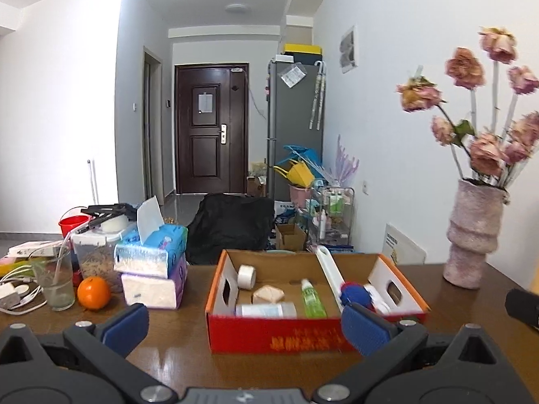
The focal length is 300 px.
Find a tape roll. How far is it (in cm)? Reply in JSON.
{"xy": [247, 277], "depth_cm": 57.3}
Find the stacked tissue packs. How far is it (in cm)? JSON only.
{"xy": [153, 269], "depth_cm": 49.5}
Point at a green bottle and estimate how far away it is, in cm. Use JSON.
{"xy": [313, 305], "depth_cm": 50.1}
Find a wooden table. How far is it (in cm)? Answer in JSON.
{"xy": [175, 350], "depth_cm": 41.8}
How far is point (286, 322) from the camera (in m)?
0.390
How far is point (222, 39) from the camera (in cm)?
402.6
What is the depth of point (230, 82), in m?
4.325
